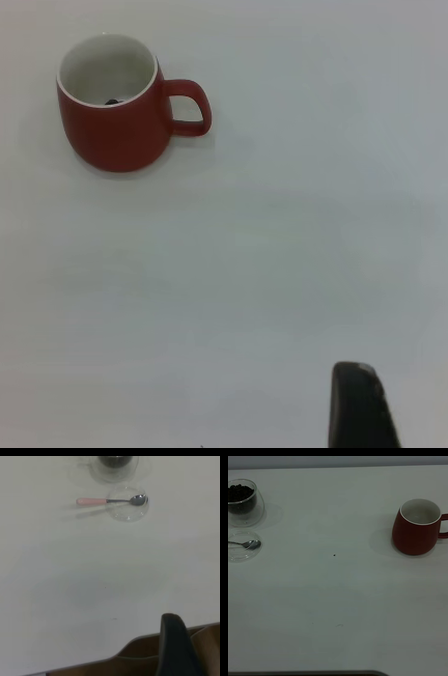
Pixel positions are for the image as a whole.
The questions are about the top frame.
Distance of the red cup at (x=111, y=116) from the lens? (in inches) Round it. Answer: 19
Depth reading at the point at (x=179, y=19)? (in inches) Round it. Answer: 26
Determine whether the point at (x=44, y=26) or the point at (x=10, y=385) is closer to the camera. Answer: point at (x=10, y=385)
